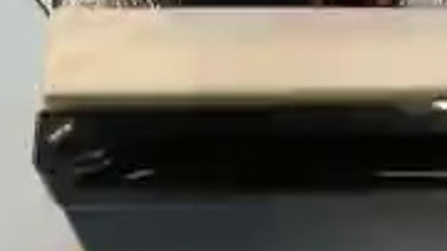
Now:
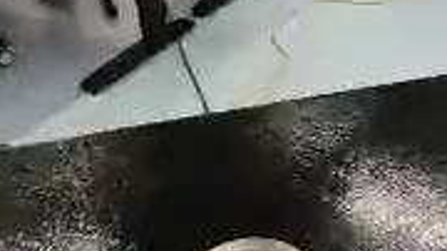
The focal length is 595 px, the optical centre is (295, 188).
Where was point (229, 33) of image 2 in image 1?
out of view
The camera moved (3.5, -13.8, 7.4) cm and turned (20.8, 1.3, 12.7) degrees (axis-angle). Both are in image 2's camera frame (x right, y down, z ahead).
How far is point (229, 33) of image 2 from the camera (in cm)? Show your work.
Match in image 1: out of view, so can't triangulate
Depth ≈ 234.8 cm
